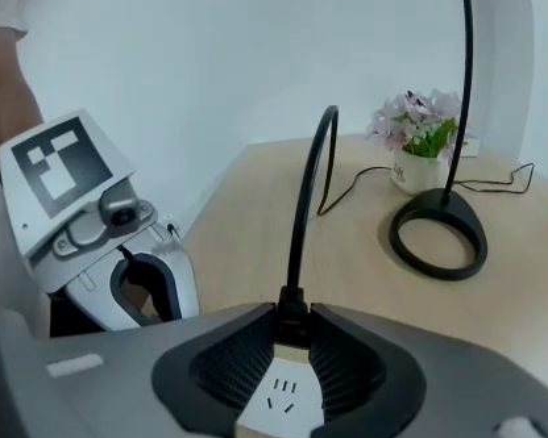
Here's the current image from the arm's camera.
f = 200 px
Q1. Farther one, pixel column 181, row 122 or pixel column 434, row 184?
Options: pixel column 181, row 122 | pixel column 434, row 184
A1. pixel column 181, row 122

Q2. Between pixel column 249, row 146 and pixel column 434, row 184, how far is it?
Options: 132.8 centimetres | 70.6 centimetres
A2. 70.6 centimetres

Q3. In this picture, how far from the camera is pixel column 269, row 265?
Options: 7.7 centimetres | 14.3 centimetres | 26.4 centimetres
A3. 26.4 centimetres

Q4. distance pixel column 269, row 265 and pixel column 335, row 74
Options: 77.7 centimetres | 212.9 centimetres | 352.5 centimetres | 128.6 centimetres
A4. 77.7 centimetres

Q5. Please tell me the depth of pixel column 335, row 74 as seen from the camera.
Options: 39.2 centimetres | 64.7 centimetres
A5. 64.7 centimetres

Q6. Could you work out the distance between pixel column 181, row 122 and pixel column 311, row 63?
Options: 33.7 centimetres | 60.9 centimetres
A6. 60.9 centimetres

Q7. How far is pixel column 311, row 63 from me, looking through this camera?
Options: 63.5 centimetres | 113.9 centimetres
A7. 63.5 centimetres

